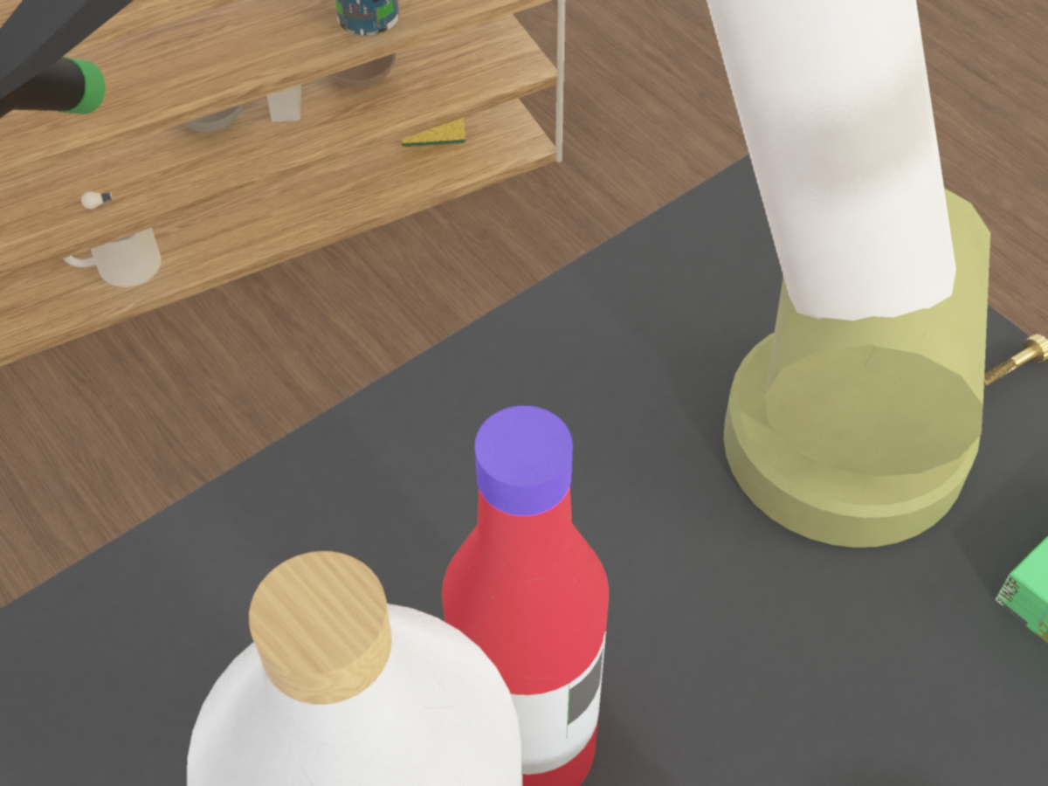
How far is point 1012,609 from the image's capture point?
646 mm

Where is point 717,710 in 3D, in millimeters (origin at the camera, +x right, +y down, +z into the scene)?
(86, 142, 623)

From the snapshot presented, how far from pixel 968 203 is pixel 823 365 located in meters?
0.113

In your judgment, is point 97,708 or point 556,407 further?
point 556,407

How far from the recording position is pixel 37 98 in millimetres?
725

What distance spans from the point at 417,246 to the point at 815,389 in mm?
1281

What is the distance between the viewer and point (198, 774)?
357 millimetres

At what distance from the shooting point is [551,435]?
0.431 metres

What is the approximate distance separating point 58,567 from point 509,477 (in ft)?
4.103

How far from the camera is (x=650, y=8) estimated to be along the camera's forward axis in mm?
2125

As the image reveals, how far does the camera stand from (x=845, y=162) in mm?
513

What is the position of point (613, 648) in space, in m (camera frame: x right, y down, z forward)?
(0.041, 0.117, 0.641)

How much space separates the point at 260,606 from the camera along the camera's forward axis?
30.6 cm

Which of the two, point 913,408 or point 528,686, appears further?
point 913,408

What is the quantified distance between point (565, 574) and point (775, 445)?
0.225 metres

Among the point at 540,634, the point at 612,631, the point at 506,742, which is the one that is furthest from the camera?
the point at 612,631

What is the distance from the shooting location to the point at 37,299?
1.762 m
